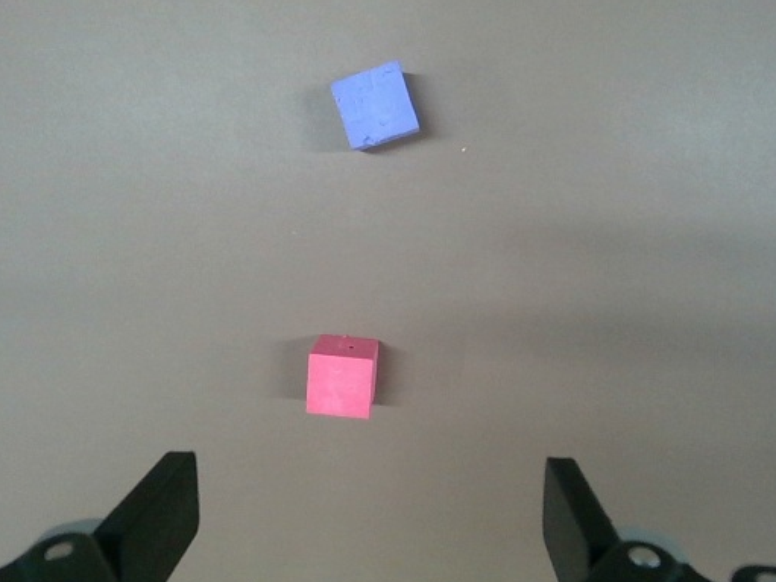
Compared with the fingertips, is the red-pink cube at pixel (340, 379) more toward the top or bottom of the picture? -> top
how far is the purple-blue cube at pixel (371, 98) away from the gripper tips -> 392 mm
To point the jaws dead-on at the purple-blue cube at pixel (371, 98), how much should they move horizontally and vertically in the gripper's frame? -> left by 22 mm, up by 176 mm
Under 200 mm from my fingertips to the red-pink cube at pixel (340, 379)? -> no
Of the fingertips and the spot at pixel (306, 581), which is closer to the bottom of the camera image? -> the spot at pixel (306, 581)
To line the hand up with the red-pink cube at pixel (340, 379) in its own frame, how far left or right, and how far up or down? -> left by 53 mm, down by 73 mm
